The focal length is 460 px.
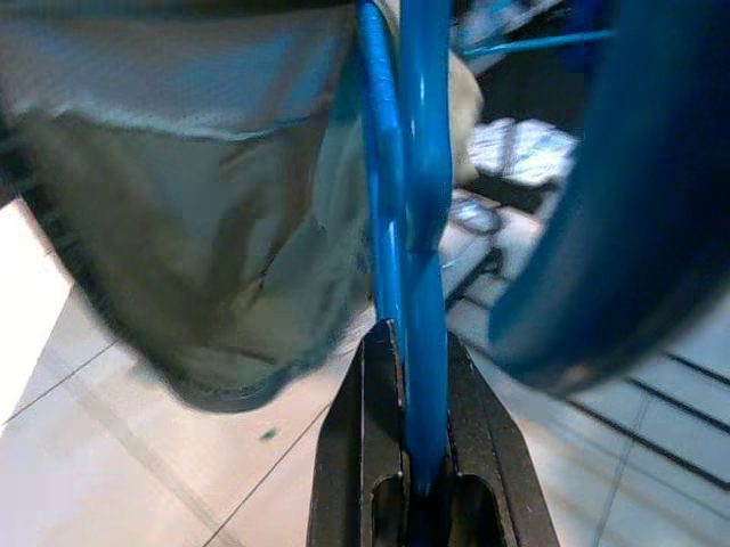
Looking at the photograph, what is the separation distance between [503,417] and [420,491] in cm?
1.8

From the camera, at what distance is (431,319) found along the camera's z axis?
0.066m

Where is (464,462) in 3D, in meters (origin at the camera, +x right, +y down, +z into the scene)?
(0.014, 0.028, 0.066)

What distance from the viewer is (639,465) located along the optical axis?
85.0cm

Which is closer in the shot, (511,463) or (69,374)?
(511,463)

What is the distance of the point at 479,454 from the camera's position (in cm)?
6.7

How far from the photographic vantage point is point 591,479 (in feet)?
2.756

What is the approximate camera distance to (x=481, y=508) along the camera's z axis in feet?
0.211

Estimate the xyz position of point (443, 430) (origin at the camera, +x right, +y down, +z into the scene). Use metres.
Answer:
(0.012, 0.024, 0.068)

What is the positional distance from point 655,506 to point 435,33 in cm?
100.5

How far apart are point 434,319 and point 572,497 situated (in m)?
0.930

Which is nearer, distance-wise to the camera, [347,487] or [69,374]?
[347,487]

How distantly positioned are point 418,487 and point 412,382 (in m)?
0.016

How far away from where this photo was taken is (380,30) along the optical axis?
0.124 m

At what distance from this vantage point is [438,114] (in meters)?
0.063

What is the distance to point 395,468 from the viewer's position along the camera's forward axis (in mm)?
65

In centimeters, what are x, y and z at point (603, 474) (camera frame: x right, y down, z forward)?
(43.7, 37.5, 84.3)

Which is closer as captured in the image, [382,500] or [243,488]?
[382,500]

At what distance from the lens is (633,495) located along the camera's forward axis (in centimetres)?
82.3
